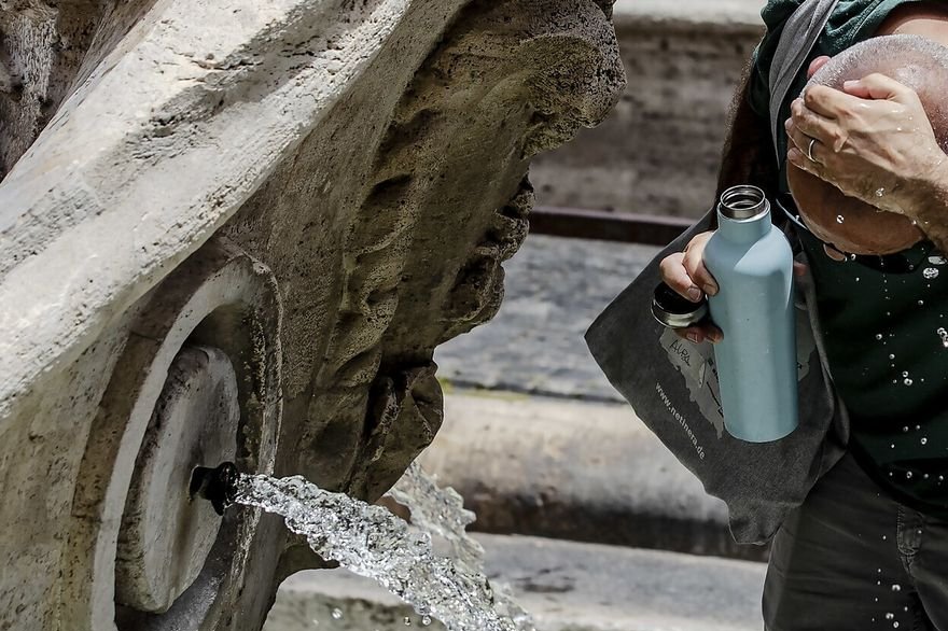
(1) How far away does the light blue water bottle sit from the point where this was shot?
Solution: 2.37 meters
(2) Which has more distance from the camera: pixel x=770, y=408 or pixel x=69, y=518?
Solution: pixel x=770, y=408
(3) Say how far the light blue water bottle seen at x=754, y=318 is from pixel x=186, y=96.
Solution: 0.63 meters
(4) Pixel x=0, y=284 is how far from the camera?
Solution: 1.91 meters
(5) Estimate depth: pixel x=186, y=96.
Solution: 1.98 meters
(6) Give the 3D distance separating pixel x=69, y=518 and pixel x=770, y=408.
Solution: 0.72 meters
